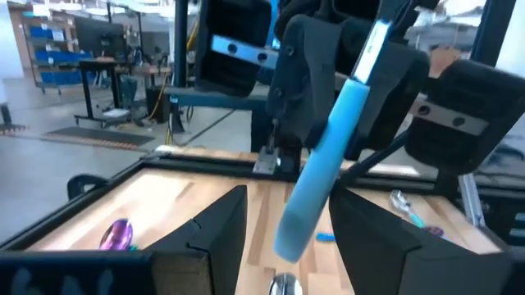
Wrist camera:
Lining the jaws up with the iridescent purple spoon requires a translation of 23 centimetres to the left and 20 centimetres down.
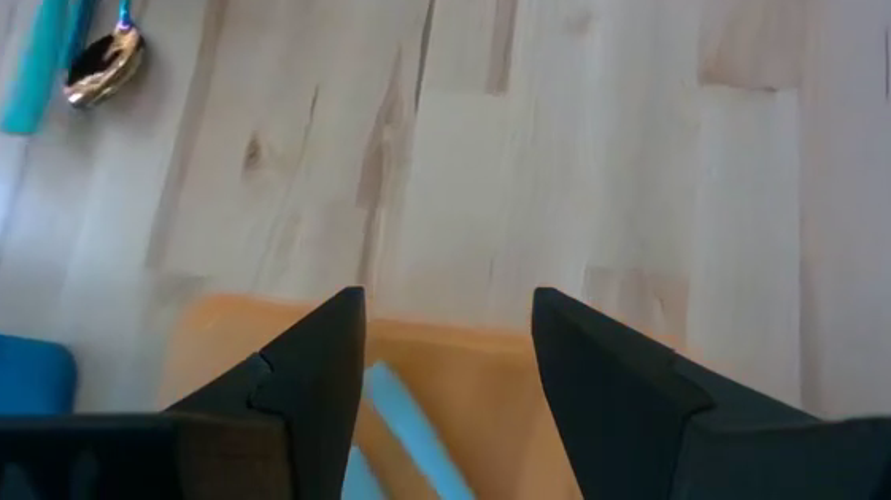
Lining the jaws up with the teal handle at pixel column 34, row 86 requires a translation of 23 centimetres to the left and 3 centimetres up.
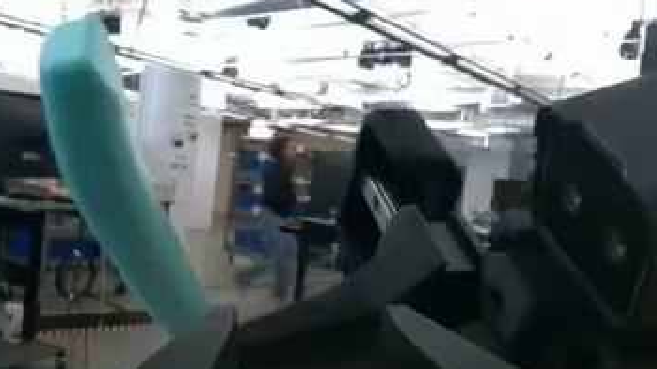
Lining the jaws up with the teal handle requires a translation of 3 centimetres to the left and 3 centimetres up.
